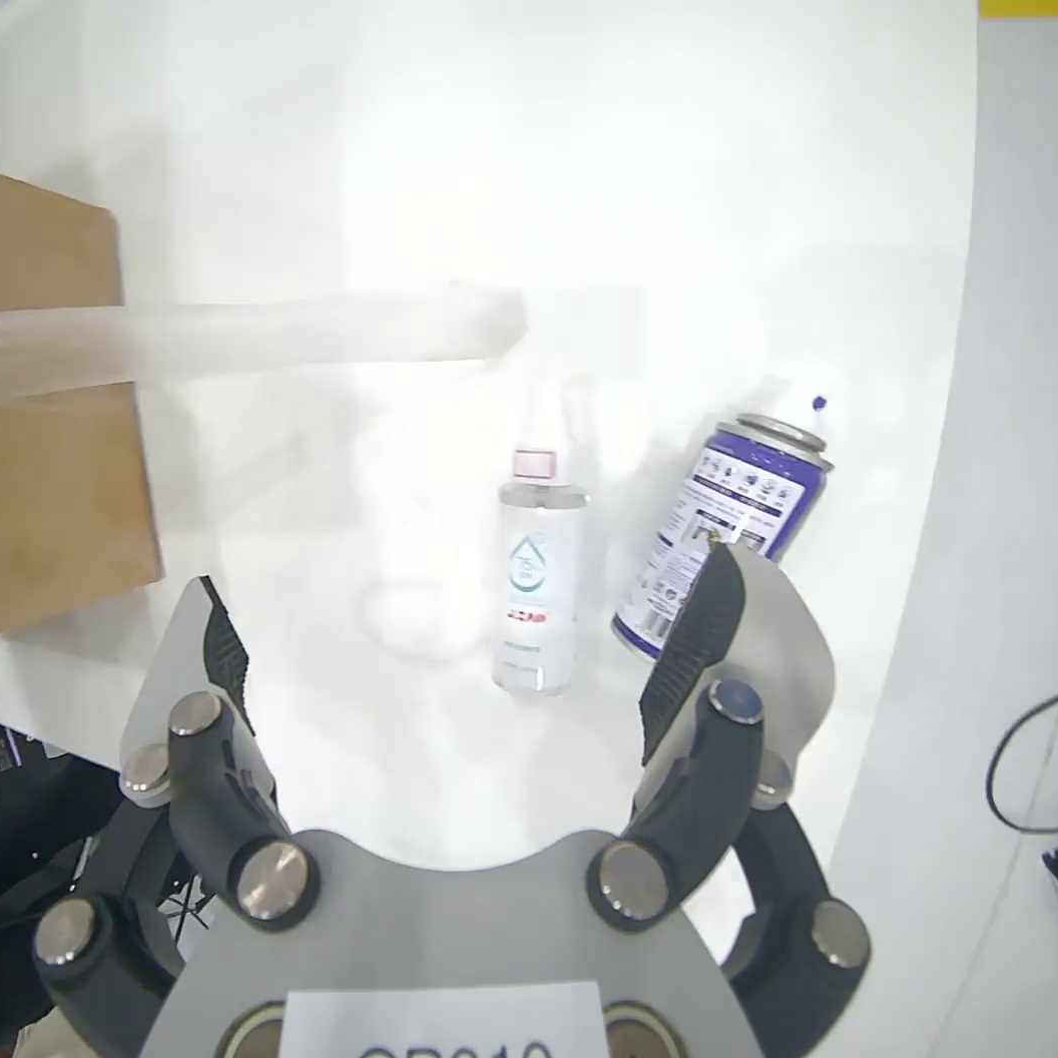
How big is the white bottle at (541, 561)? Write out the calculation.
Physical size ≈ 14.1 cm
Edges: (536, 693), (548, 384)
Apparent size = √((548 - 536)² + (693 - 384)²) = 309 px
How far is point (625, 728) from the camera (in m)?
0.251
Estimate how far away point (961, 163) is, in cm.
15.7
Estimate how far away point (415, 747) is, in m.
0.301
